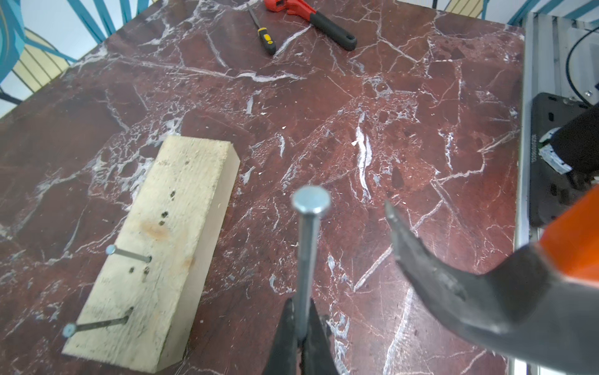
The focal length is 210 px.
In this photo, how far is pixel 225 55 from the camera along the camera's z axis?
371mm

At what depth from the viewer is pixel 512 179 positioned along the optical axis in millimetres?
257

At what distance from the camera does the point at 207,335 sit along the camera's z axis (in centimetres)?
20.0

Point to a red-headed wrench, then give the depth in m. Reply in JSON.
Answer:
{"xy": [311, 19], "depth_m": 0.394}

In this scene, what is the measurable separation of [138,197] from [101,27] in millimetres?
441

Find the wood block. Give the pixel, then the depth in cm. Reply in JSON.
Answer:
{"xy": [155, 253], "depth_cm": 19.3}

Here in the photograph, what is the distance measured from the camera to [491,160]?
26.9cm

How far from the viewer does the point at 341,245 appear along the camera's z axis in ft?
0.755

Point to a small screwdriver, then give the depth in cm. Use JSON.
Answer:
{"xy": [264, 30], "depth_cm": 38.0}

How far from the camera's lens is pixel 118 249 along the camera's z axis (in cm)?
19.1

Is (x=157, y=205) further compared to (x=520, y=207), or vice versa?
(x=520, y=207)

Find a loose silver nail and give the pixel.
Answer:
(306, 253)

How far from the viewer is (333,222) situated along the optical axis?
241 mm

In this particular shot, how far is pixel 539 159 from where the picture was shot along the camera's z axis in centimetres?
25.5

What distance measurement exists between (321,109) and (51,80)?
458 millimetres

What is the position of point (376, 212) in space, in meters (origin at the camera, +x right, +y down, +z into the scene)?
(0.090, 0.028, 0.245)

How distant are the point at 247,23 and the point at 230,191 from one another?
34.1 centimetres

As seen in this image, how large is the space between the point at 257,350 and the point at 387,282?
0.457ft

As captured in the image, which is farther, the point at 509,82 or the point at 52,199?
the point at 509,82

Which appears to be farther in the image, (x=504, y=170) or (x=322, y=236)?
(x=504, y=170)

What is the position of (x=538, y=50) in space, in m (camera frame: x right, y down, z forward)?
(0.400, -0.212, 0.350)
